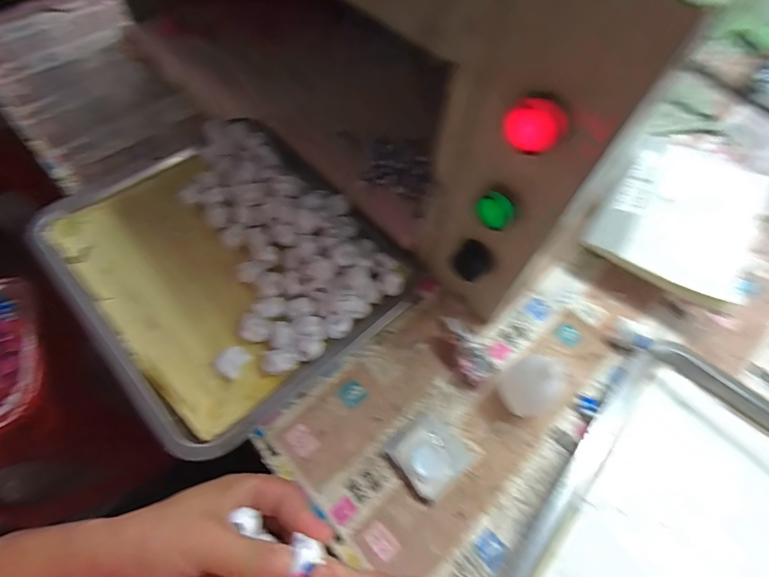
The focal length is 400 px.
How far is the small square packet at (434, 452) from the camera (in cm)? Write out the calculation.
Endpoints: (403, 427), (452, 483)
Actual size ≈ 5.9 cm
Apparent size = √((452 - 403)² + (483 - 427)²) = 74 px
Depth = focal length · actual size / apparent size = 400 · 5.9 / 74 = 31.9 cm
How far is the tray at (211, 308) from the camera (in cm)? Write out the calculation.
Endpoints: (49, 205), (244, 442)
Actual size ≈ 30.5 cm
Apparent size = √((244 - 49)² + (442 - 205)²) = 307 px
Depth = focal length · actual size / apparent size = 400 · 30.5 / 307 = 39.7 cm
